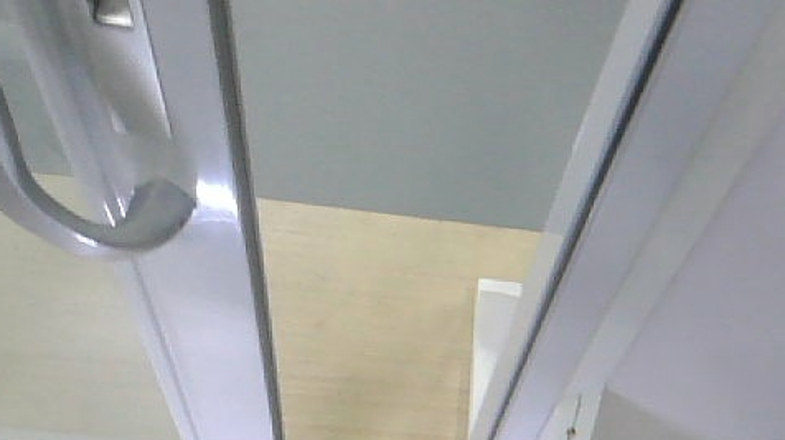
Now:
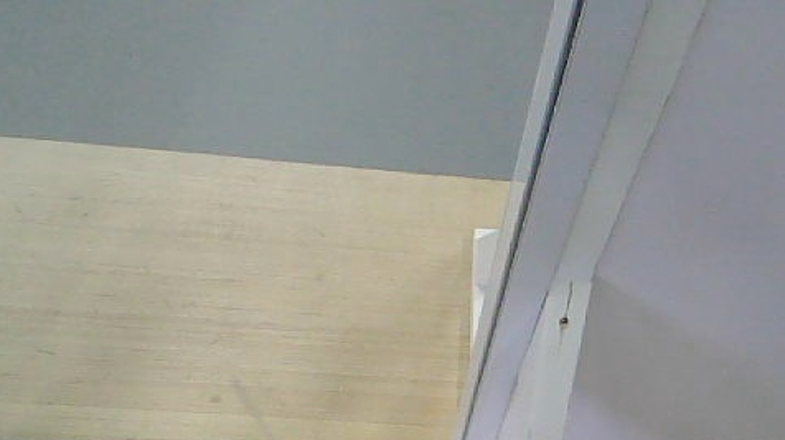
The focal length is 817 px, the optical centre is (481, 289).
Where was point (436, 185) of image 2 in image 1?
[440, 230]
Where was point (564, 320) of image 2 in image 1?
[572, 430]
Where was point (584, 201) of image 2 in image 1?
[599, 326]
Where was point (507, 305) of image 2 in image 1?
[514, 411]
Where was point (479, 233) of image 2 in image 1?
[482, 284]
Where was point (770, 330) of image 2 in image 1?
[780, 439]
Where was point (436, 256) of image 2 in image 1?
[437, 304]
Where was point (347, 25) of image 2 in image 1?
[358, 72]
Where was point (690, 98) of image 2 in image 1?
[714, 242]
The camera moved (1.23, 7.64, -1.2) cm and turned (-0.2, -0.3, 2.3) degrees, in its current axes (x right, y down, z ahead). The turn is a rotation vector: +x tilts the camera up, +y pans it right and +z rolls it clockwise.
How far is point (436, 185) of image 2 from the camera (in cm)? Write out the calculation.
Match in image 1: (440, 230)
Lens distortion: small
Without the rotation = (440, 230) rotated by (0.2, 0.3, -2.3) degrees = (442, 229)
Parallax in y = 229 − 185 = 44 px
Pixels from centre = 229 − 289 = -60 px
Depth = (focal length × move down − pixels from centre × move ahead) ÷ parallax = (817 × 7.64 − (-60) × (-1.2)) ÷ 44 = (6241.88 − 72) ÷ 44 = 6169.88 ÷ 44 = 140.2 cm
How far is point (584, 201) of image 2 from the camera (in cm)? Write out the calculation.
Match in image 1: (599, 326)
Lens distortion: small
Without the rotation = (599, 326) rotated by (0.2, 0.3, -2.3) degrees = (605, 318)
Parallax in y = 318 − 201 = 117 px
Pixels from centre = 318 − 289 = 29 px
Depth = (focal length × move down − pixels from centre × move ahead) ÷ parallax = (817 × 7.64 − 29 × (-1.2)) ÷ 117 = (6241.88 − (-34.8)) ÷ 117 = 6276.68 ÷ 117 = 53.6 cm
